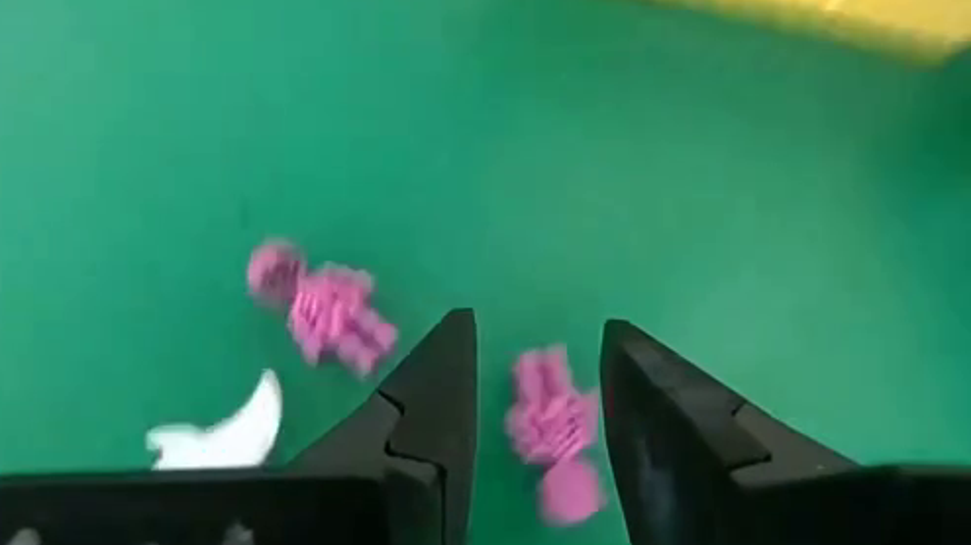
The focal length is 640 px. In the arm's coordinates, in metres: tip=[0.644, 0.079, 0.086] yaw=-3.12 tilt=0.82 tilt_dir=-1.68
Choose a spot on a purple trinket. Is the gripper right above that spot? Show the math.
Purple trinket: at (554, 444)
Spot straight below the gripper: (500, 396)
Offset right in the picture ≈ 0.012 m
Offset up in the picture ≈ -0.011 m
Picture right, in the arm's axes = (cos(yaw), sin(yaw)) = (cos(-3.12), sin(-3.12)) = (-1.000, -0.022)
Picture up, in the arm's axes = (-sin(yaw), cos(yaw)) = (0.022, -1.000)
Move = offset right × picture right + offset up × picture up = 0.012 × (-1.000, -0.022) + (-0.011) × (0.022, -1.000) = (-0.012, 0.011) m
Goal = tip + move = (0.644, 0.079) + (-0.012, 0.011) = (0.632, 0.090) m
Distance to move = √((-0.012)² + 0.011²) = 0.016 m
Lined up (within 0.02 m)? 0.016 < 0.02, so yes
